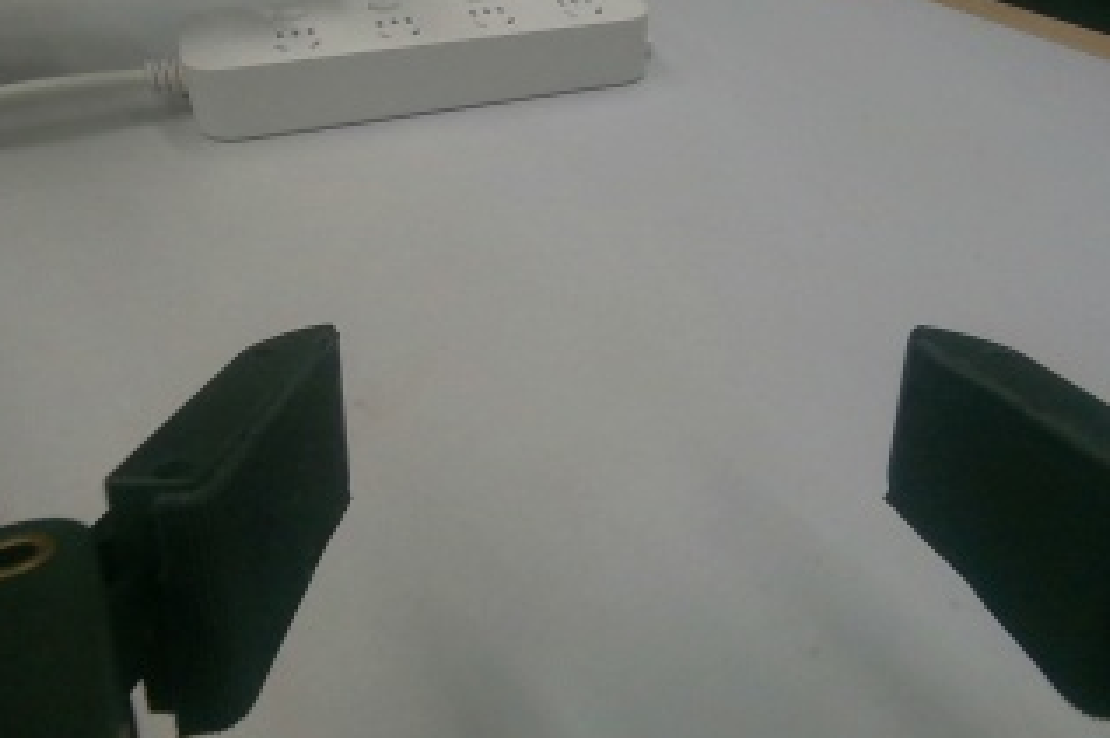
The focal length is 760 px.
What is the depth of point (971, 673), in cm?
15.3
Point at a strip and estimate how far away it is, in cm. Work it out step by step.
Location: (411, 47)
Endpoints: (184, 84), (645, 18)
Size in pixels = sqrt((645 - 184)**2 + (84 - 18)**2) = 466 px
Real size ~ 19.2 cm
Distance = focal length * real size / size in pixels = 760 * 19.2 / 466 = 31.3 cm
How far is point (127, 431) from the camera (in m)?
0.196
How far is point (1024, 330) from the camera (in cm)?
23.0
